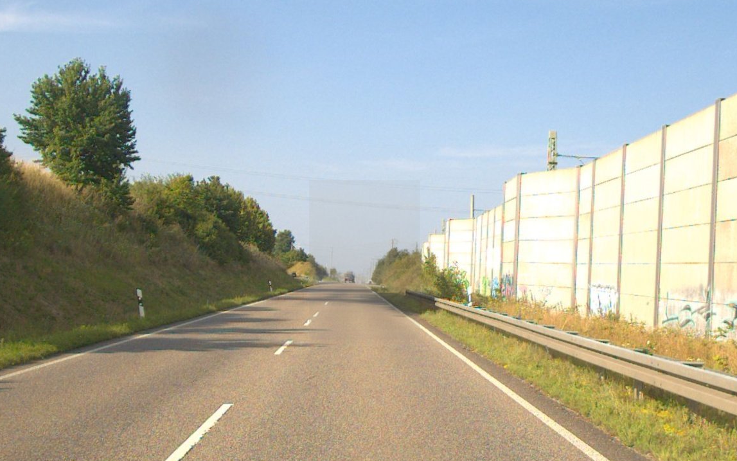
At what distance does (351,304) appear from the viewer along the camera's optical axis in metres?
38.5

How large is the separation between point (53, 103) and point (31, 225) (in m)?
18.6

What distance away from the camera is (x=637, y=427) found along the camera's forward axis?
32.7 ft

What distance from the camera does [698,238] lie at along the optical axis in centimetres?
2825

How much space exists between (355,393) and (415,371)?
3428 millimetres

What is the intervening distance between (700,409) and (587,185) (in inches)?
1306

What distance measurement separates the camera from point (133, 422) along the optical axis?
10970 millimetres

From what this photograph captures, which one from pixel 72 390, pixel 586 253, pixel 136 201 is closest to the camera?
pixel 72 390

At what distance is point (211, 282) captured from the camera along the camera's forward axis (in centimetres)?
7339

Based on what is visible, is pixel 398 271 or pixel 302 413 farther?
pixel 398 271

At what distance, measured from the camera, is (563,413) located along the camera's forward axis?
12137mm

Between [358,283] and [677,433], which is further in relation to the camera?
[358,283]

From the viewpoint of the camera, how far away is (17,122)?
185 ft

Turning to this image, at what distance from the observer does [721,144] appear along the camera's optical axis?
26660 millimetres

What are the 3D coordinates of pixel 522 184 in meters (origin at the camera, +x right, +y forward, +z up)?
(7.32, 49.53, 2.08)

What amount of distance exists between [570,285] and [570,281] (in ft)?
0.50

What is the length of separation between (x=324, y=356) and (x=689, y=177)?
45.6 ft

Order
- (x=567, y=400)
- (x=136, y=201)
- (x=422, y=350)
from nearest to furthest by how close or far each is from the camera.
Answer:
(x=567, y=400) < (x=422, y=350) < (x=136, y=201)

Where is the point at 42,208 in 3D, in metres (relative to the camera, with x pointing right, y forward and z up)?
(-14.25, 45.56, 0.89)

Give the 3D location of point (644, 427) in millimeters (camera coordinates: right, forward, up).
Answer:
(2691, 9995, -1827)

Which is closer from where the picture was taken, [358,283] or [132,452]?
[132,452]

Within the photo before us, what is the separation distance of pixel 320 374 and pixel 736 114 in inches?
555

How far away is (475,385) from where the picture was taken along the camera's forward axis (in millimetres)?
15371
